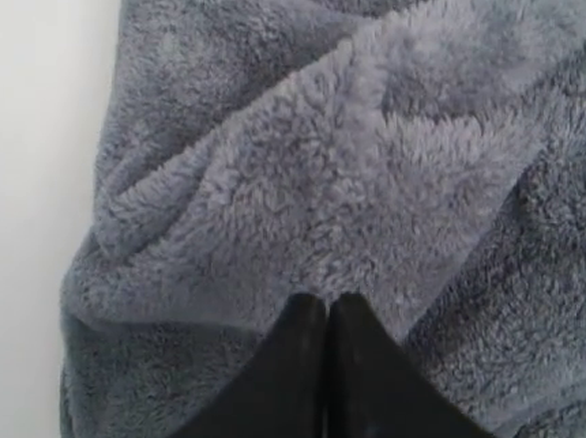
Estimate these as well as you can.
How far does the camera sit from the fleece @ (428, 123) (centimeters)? 15
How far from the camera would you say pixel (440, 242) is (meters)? 0.17
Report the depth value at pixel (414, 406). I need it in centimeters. 8
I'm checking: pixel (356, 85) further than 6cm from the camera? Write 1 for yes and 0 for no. 1
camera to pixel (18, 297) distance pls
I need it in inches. 13
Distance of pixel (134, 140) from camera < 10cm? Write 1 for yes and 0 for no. 0
